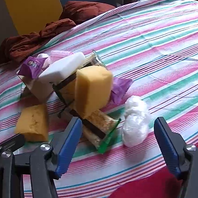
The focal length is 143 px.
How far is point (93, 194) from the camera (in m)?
0.157
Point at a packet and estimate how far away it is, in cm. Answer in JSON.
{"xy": [100, 125], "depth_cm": 21.1}
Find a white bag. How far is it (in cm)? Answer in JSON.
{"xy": [136, 121], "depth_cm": 18.9}
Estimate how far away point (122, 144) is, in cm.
20.5
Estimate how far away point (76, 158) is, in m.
0.199
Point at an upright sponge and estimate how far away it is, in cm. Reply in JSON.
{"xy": [93, 91], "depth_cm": 20.2}
